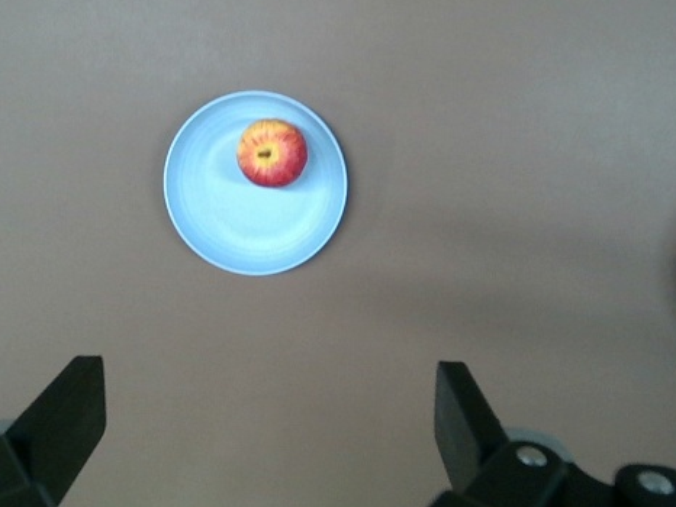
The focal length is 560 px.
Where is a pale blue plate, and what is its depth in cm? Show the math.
Position in the image: (245, 226)
Edge pixels: (164, 183), (347, 183)
Apparent size = 347 - 164 = 183 px
True size ~ 20.0 cm
Depth = focal length * true size / apparent size = 560 * 20.0 / 183 = 61.2 cm
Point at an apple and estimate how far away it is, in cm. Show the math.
Position in the image: (270, 149)
Edge pixels: (237, 152), (306, 152)
Apparent size = 306 - 237 = 69 px
True size ~ 7.0 cm
Depth = focal length * true size / apparent size = 560 * 7.0 / 69 = 56.8 cm
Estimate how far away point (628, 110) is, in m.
0.603
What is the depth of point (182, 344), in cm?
65.5
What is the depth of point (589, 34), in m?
0.596
